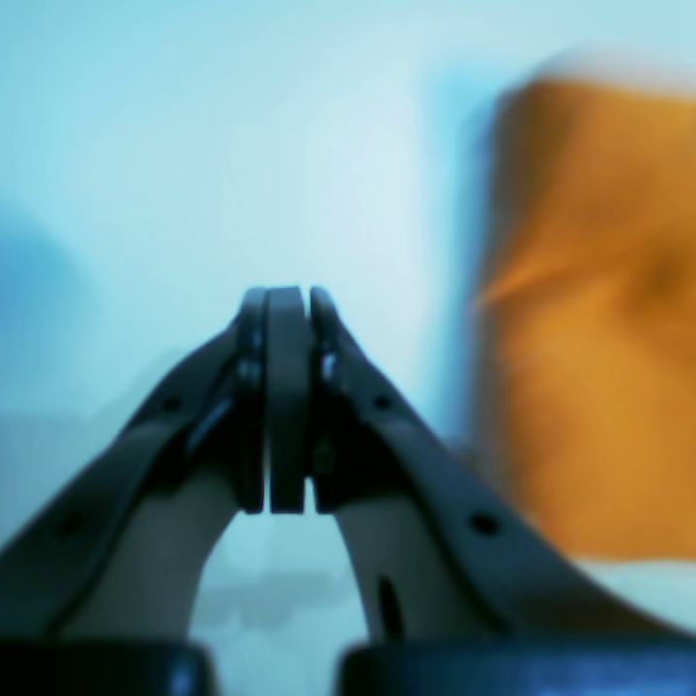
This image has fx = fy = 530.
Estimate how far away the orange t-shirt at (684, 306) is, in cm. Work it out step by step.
Actual size ≈ 15.7 cm
Endpoints: (683, 559), (686, 96)
Apparent size = sqrt((686 - 683)^2 + (559 - 96)^2) = 463 px
Depth = focal length * actual size / apparent size = 530 * 15.7 / 463 = 18.0 cm
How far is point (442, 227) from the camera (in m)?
0.176
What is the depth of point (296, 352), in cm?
9.6
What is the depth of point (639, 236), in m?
0.176
